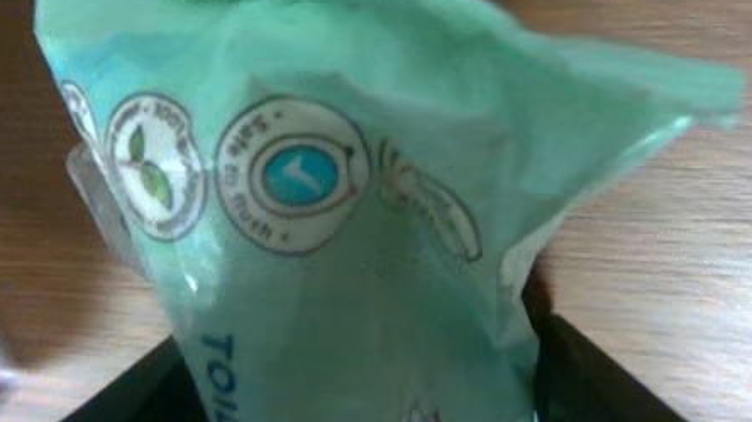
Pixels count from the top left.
(1) Is the green packet less than 20 millimetres away from the gripper tips or not?
A) Yes
B) No
Solution: B
